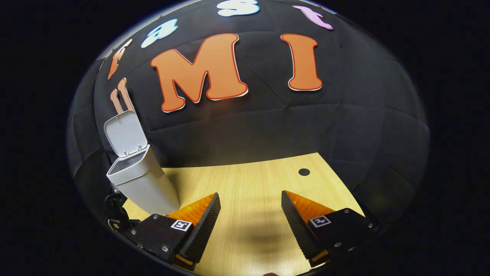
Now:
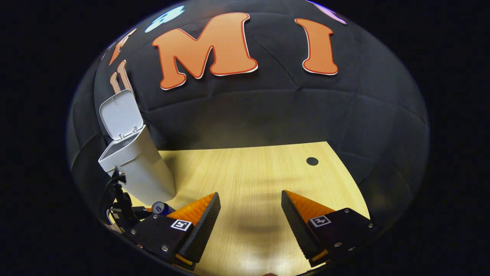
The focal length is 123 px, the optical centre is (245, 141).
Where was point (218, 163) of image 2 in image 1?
[218, 178]
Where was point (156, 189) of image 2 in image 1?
[162, 201]
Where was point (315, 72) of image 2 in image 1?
[300, 90]
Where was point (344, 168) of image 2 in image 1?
[335, 176]
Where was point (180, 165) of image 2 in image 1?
[182, 181]
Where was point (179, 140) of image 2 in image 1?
[180, 158]
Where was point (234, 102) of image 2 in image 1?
[229, 123]
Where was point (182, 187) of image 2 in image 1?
[186, 200]
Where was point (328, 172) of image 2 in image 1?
[320, 181]
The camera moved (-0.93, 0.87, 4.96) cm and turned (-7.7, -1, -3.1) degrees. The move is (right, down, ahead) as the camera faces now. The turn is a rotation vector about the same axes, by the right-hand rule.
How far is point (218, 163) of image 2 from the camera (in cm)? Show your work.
Same point in image 1: (218, 178)
Lens distortion: too large to triangulate
Depth by eye ≈ 47.8 cm
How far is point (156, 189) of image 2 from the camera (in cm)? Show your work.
Same point in image 1: (162, 201)
Lens distortion: too large to triangulate
Depth by eye ≈ 30.6 cm
